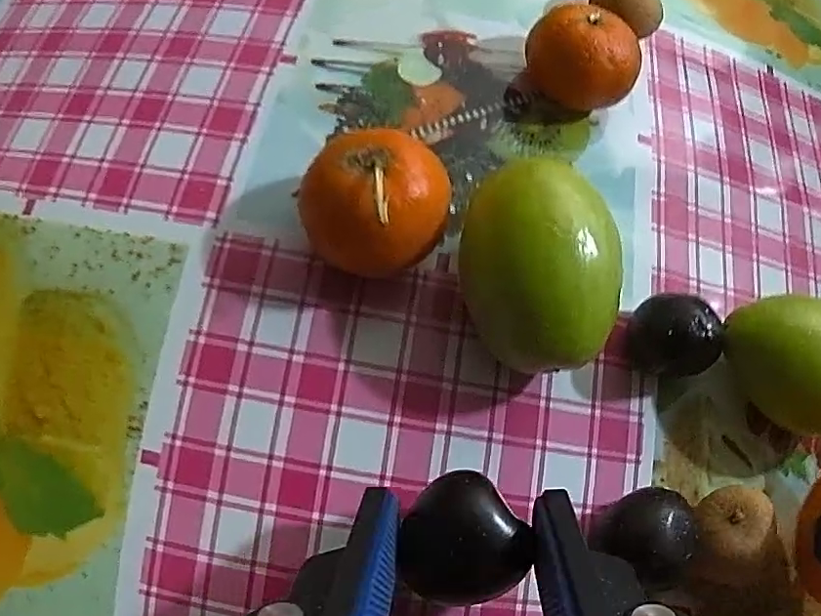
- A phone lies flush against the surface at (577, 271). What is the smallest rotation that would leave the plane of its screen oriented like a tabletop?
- About 16 deg.
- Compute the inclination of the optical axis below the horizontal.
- About 71 deg.
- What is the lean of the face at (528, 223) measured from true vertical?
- About 71 deg.
